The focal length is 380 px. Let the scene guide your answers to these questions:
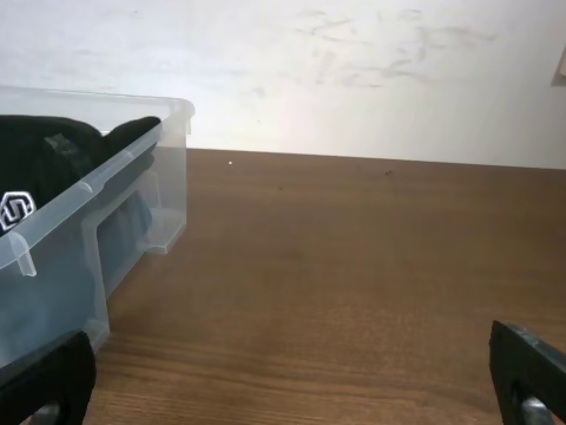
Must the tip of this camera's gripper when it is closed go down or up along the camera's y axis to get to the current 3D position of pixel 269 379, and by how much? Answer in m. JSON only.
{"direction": "down", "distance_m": 0.085}

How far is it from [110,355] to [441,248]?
1.102ft

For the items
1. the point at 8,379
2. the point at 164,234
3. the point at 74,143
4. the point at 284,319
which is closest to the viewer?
the point at 8,379

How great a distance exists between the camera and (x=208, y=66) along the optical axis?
56.4 centimetres

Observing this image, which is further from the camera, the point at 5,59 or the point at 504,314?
the point at 5,59

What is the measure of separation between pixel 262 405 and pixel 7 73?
2.121ft

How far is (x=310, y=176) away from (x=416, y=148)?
18.3 centimetres

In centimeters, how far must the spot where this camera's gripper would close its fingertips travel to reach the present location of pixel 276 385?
19.6

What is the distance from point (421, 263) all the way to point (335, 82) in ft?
0.989

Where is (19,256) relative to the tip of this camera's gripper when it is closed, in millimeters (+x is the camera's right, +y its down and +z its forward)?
(-126, -13, 88)

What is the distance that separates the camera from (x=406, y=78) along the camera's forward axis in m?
0.548

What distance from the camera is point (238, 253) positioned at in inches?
15.67

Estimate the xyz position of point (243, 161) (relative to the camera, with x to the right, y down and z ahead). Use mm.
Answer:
(-61, -80, 593)

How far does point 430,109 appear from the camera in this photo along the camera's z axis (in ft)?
1.866

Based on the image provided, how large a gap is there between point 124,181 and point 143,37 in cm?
36.4

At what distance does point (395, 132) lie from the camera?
59.2cm

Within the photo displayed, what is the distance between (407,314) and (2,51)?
0.684 meters

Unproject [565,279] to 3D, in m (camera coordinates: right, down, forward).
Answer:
(0.278, 0.066, 0.379)

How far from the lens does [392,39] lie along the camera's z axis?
0.523m

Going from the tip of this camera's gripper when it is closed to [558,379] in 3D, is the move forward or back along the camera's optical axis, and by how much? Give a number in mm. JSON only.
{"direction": "back", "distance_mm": 27}

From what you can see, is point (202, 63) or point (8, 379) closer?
point (8, 379)

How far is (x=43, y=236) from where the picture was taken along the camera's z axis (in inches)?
7.73

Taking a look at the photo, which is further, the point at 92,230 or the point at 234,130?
the point at 234,130

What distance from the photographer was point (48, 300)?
0.237m

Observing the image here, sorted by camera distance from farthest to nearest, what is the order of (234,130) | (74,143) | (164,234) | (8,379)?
(234,130) → (164,234) → (74,143) → (8,379)

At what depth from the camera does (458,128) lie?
0.580 meters

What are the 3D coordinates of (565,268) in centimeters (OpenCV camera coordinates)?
(28.8, 5.7, 39.4)
